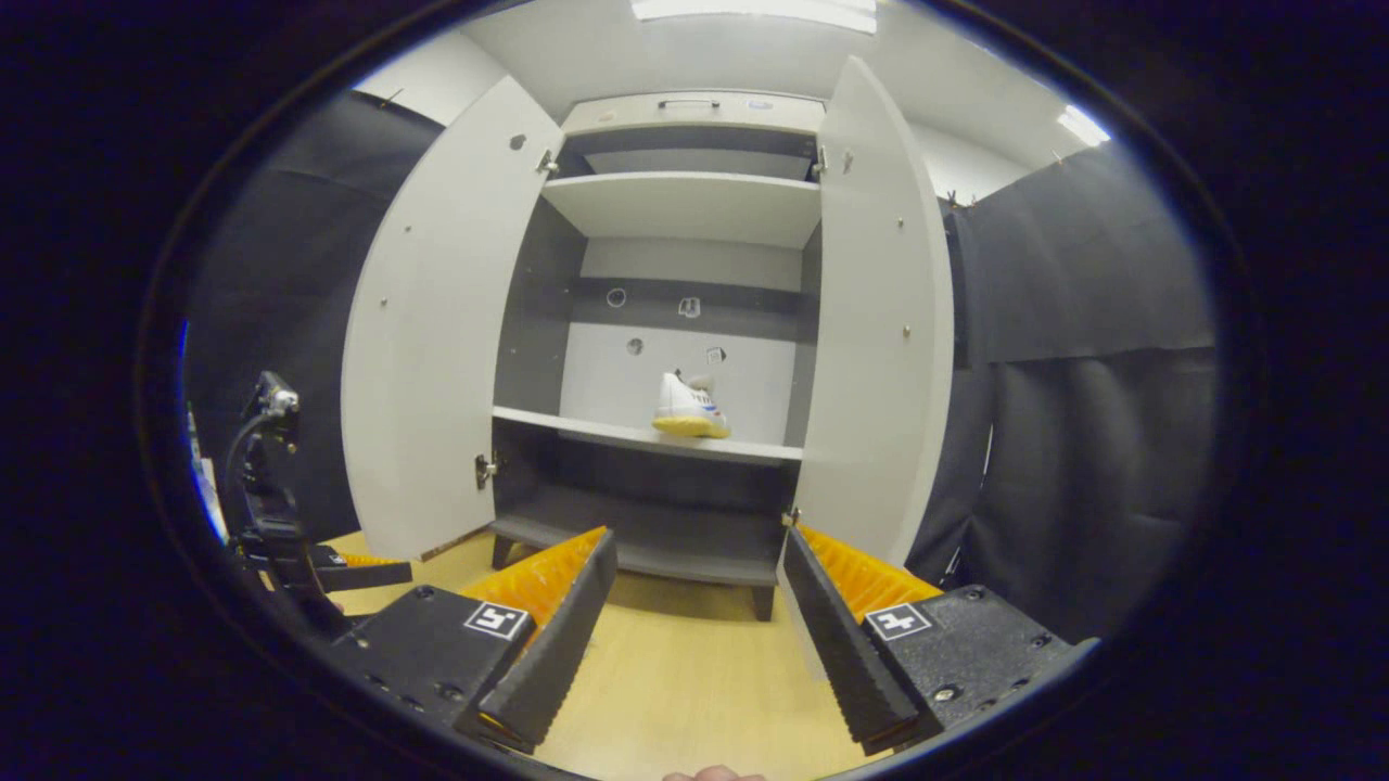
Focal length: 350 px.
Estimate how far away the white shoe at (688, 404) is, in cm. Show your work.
Actual span ≈ 8.4 cm
Opposite edges: (660, 398), (721, 412)
Span in pixels = √((721 − 660)² + (412 − 398)²) = 63 px
Distance from the camera = focal length × actual span ÷ span in pixels = 350 × 8.4 ÷ 63 = 46.7 cm
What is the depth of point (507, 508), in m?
0.52
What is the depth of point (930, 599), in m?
0.07
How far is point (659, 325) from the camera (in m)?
0.73
